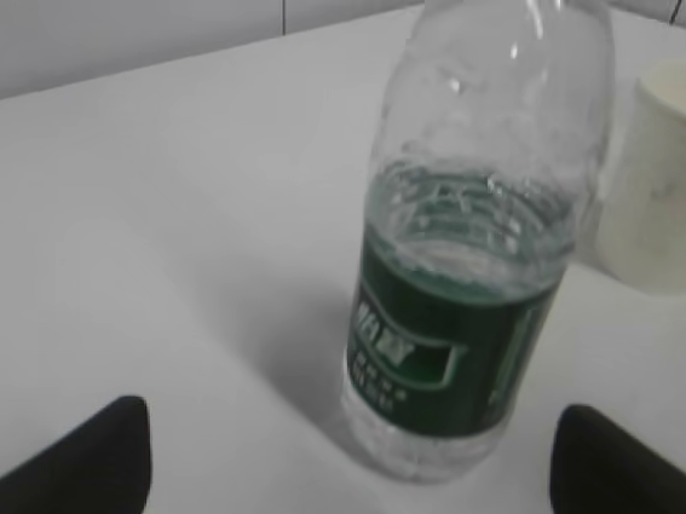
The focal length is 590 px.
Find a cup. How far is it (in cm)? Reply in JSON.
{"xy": [668, 208], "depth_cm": 25.5}
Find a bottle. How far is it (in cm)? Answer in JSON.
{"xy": [459, 272], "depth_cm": 13.9}
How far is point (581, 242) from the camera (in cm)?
30.6
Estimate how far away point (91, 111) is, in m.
0.375
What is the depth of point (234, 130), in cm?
37.3
